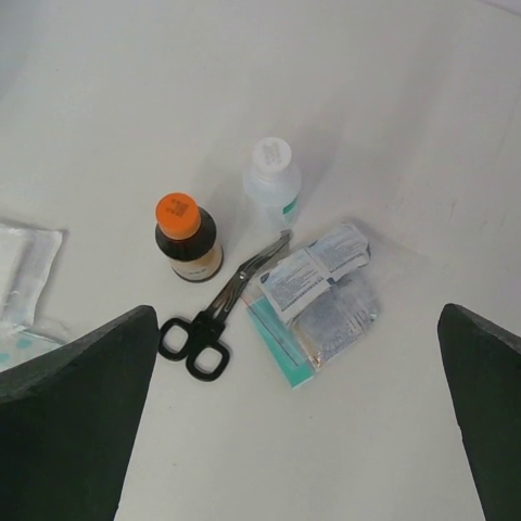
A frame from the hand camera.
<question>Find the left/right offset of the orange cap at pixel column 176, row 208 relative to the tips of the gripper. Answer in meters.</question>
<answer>Left 0.083 meters</answer>
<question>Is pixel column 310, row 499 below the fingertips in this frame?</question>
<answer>Yes</answer>
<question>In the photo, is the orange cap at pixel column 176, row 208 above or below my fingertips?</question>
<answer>Above</answer>
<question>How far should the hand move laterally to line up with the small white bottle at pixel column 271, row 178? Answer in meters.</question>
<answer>Left 0.020 meters</answer>
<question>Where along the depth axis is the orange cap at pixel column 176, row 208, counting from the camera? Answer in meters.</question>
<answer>0.312 meters</answer>
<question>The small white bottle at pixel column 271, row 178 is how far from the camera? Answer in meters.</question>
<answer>0.334 meters</answer>
